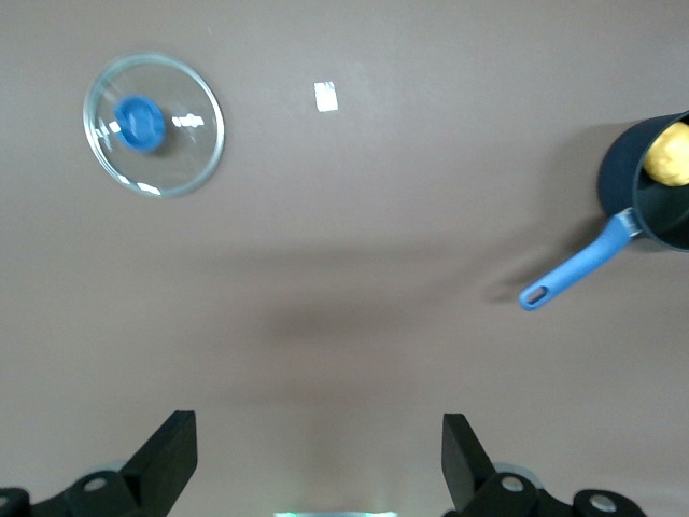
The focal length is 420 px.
Operator: Can you tell how far the point at x=521, y=45 is from the camera? A rough figure will do.
Robot: About 52 centimetres.
Operator: In the actual world, the potato near x=670, y=154 is how far from the point at x=521, y=45? A rough figure will do.
Robot: About 22 centimetres.
Operator: Find the distance between the pot near x=651, y=189 and the camera. A rough figure will do.
Robot: About 55 centimetres.
Operator: How far is the point at x=650, y=283 from where the picture was taken? A rough figure will do.
Robot: About 60 centimetres.
Operator: Tell me the distance from the viewpoint to the lid near x=154, y=124. A rough figure will do.
Robot: About 48 centimetres.
Operator: Looking at this photo, what's the depth of the point at x=163, y=221? A rough figure will do.
Robot: About 56 centimetres.
Operator: What distance separates the point at x=223, y=439 from the camera? A rough figure will do.
Robot: About 65 centimetres.
Operator: how far away is the potato near x=670, y=154 from the camera in this shot
A rough figure will do.
Robot: About 50 centimetres.
